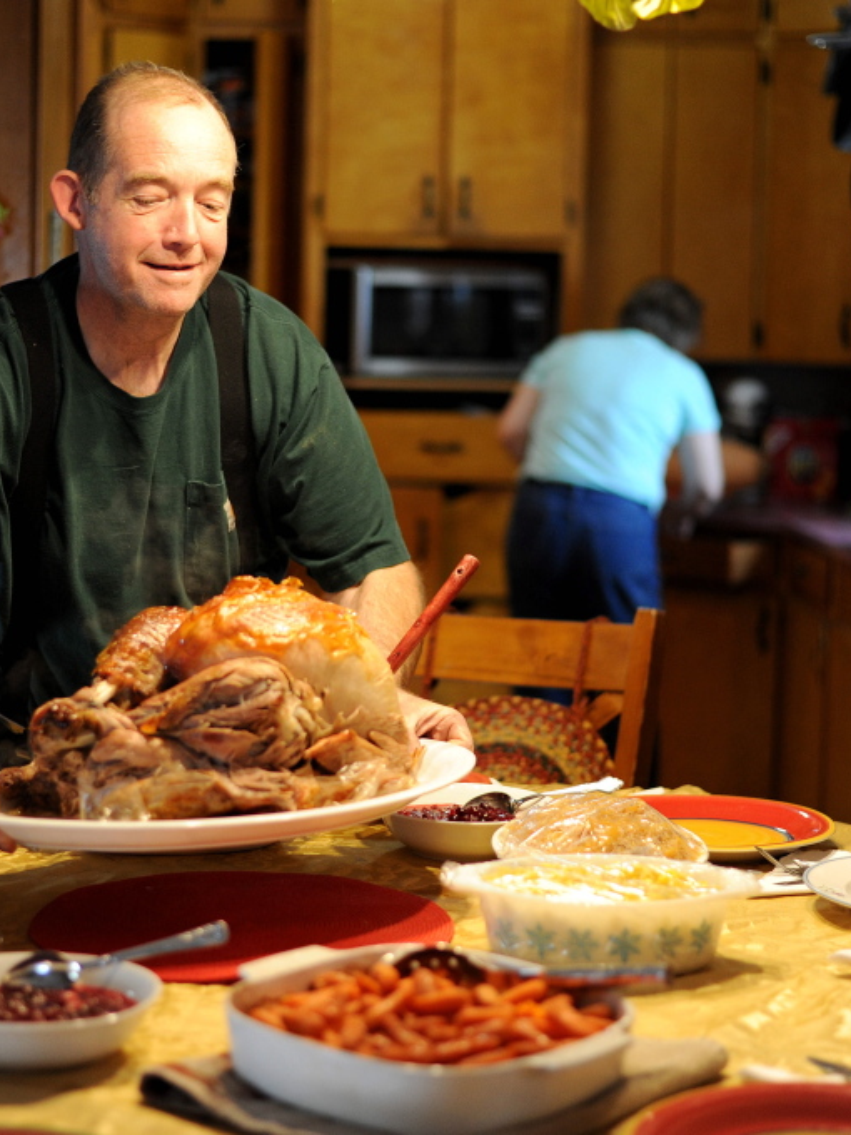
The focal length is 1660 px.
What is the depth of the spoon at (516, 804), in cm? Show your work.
Opposite edges: (459, 812), (620, 780)
Actual span across the line of sight ≈ 17.6 cm
Apparent span = √((620 − 459)² + (812 − 780)²) = 164 px
Distance from the camera = focal length × actual span ÷ apparent span = 1660 × 17.6 ÷ 164 = 178.1 cm
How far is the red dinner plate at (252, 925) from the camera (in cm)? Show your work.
Opposite edges: (27, 927), (453, 925)
Actual span across the line of sight ≈ 38.2 cm
Apparent span = √((453 − 27)² + (927 − 925)²) = 426 px
Distance from the camera = focal length × actual span ÷ apparent span = 1660 × 38.2 ÷ 426 = 148.9 cm
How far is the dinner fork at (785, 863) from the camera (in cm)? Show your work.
Opposite edges: (760, 852), (810, 866)
Actual span across the line of sight ≈ 5.2 cm
Apparent span = √((810 − 760)² + (866 − 852)²) = 52 px
Distance from the camera = focal length × actual span ÷ apparent span = 1660 × 5.2 ÷ 52 = 166.0 cm
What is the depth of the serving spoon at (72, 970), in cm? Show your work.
Opposite edges: (3, 979), (228, 939)
Actual span across the line of sight ≈ 16.7 cm
Apparent span = √((228 − 3)² + (979 − 939)²) = 229 px
Distance from the camera = focal length × actual span ÷ apparent span = 1660 × 16.7 ÷ 229 = 121.1 cm
